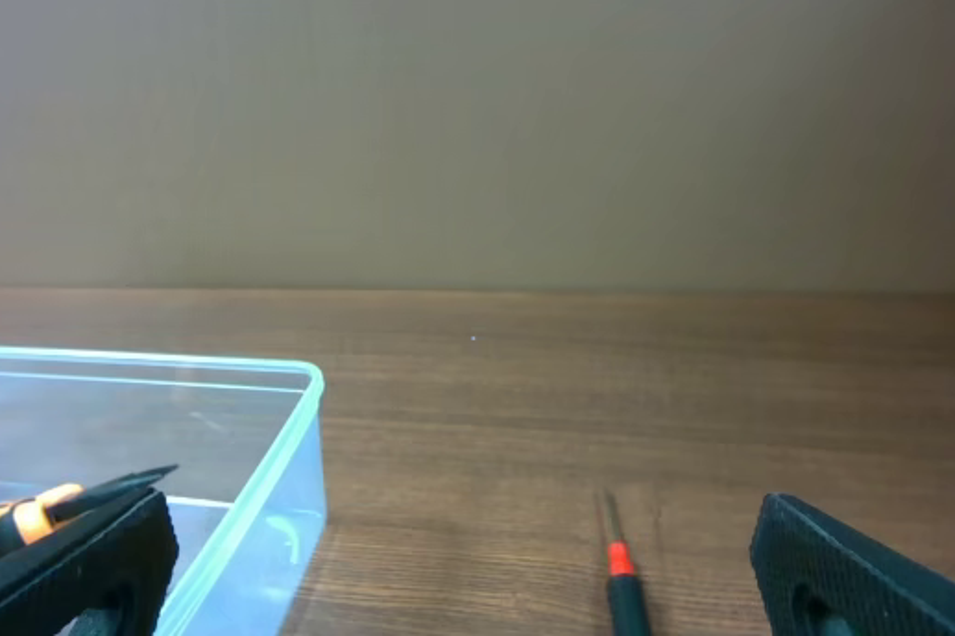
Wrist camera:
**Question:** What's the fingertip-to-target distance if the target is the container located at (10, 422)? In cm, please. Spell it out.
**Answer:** thirty-eight centimetres

